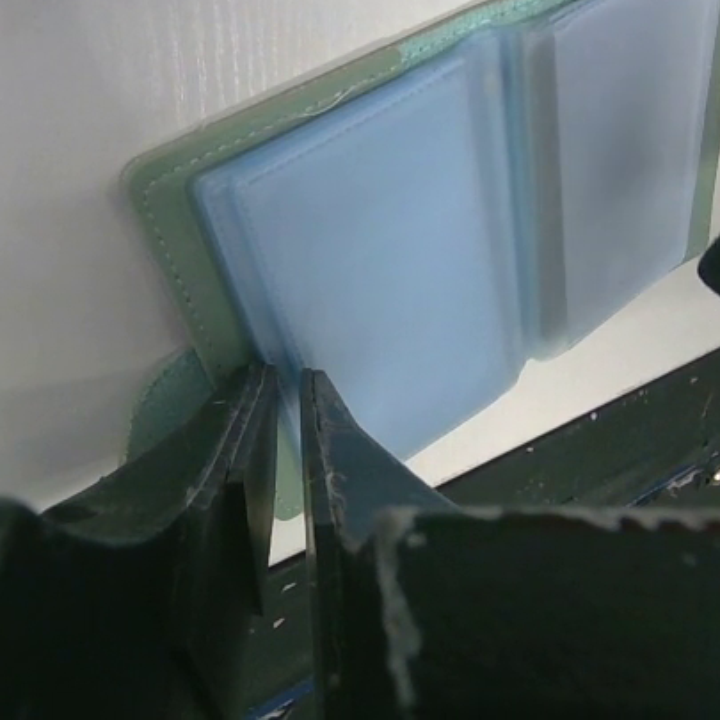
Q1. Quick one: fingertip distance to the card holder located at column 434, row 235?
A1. 2 inches

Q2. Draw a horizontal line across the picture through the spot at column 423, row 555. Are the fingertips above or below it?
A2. above

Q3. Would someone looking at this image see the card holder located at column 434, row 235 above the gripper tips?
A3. yes

